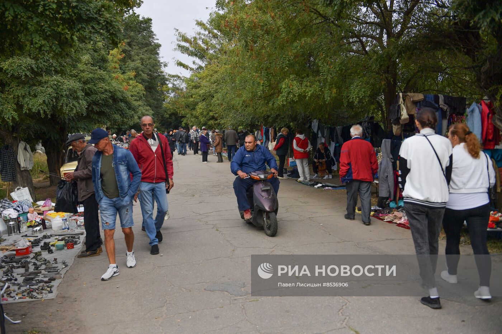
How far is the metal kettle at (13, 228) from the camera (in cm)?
875.8
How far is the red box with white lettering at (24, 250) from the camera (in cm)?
699.2
